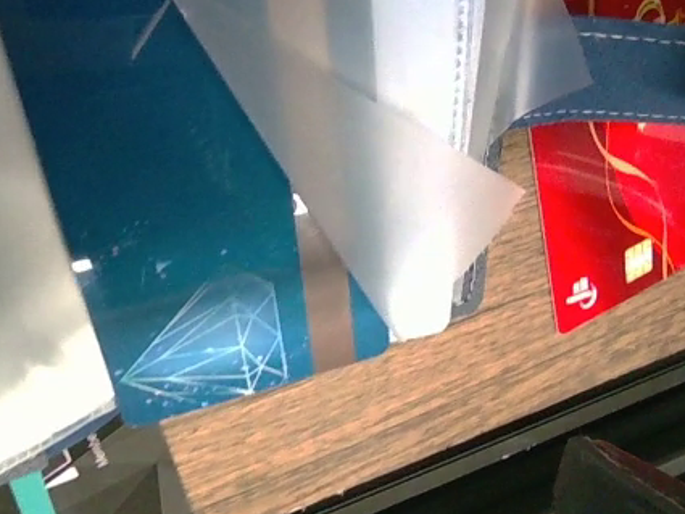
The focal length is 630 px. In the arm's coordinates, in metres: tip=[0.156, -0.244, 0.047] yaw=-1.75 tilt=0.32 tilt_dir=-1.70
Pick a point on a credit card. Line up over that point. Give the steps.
Credit card: pixel (629, 192)
Where the gripper would land: (219, 379)
Error right in the image ≈ 0.107 m
Error up in the image ≈ 0.019 m
Image right, in the arm's axes = (cos(yaw), sin(yaw)) = (cos(-1.75), sin(-1.75)) = (-0.178, -0.984)
Image up, in the arm's axes = (-sin(yaw), cos(yaw)) = (0.984, -0.178)
Move = error right × image right + error up × image up = 0.107 × (-0.178, -0.984) + 0.019 × (0.984, -0.178) = (0.000, -0.109) m
New position = tip + move = (0.156, -0.244) + (0.000, -0.109) = (0.156, -0.353) m
Length of the move = √(0.000² + (-0.109)²) = 0.109 m
Lined up before the move (within 0.02 m)? 0.109 ≥ 0.02, so no
